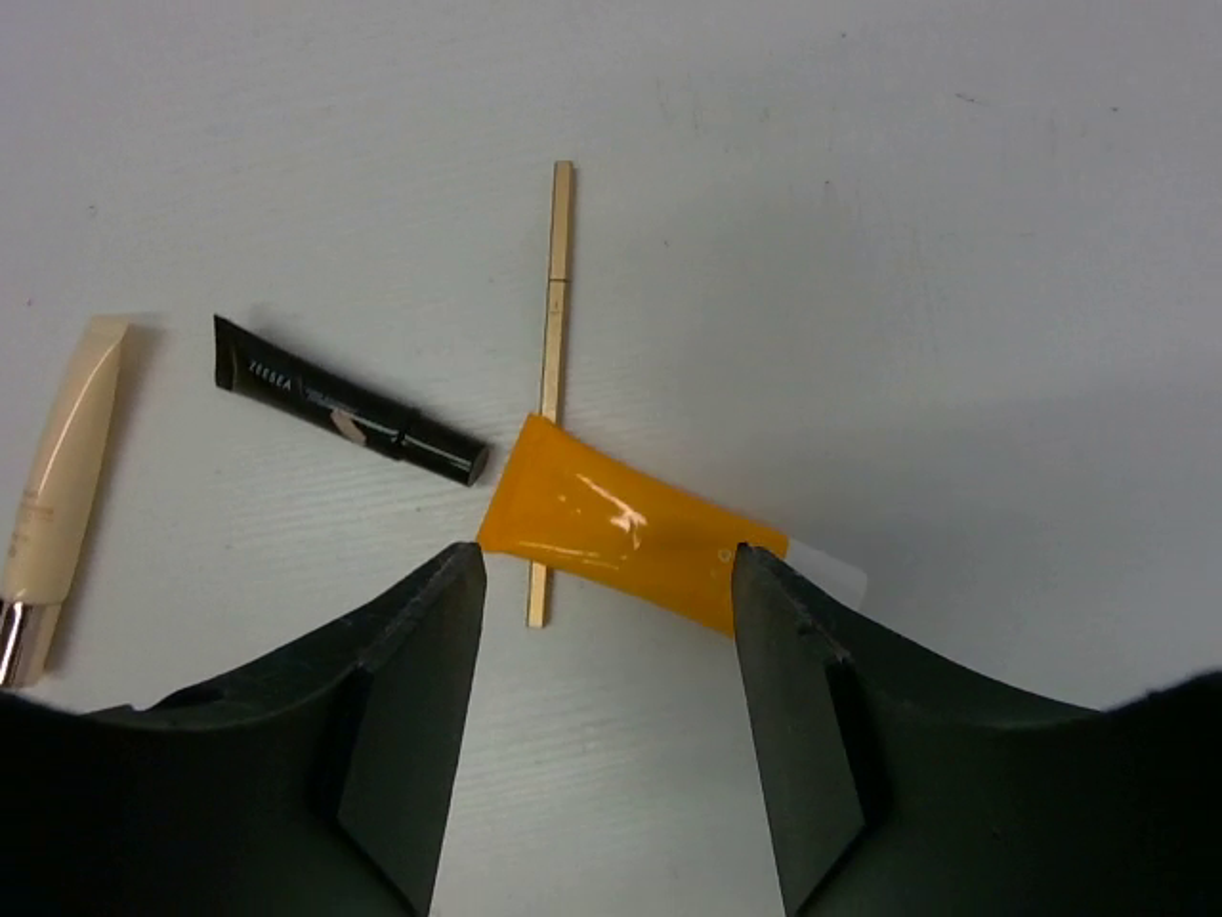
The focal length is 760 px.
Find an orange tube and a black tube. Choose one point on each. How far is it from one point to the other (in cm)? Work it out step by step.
Orange tube: at (575, 511), depth ≈ 22.9 cm
Black tube: at (256, 371), depth ≈ 23.9 cm
Offset across the image ≈ 11.1 cm
Depth offset = 23.9 - 22.9 = 1.0 cm
Distance = √(offset across the image² + depth offset²) = √(11.1² + 1.0²) = 11.1 cm
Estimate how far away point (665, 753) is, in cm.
24.1
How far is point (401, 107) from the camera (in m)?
0.25
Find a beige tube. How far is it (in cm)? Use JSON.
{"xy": [58, 497], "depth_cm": 24.3}
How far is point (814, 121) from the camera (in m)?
0.24
